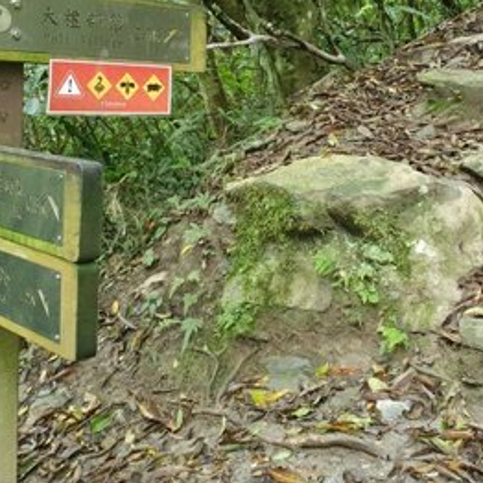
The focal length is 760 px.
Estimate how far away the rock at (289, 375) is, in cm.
296.9
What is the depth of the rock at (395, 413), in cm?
266.0
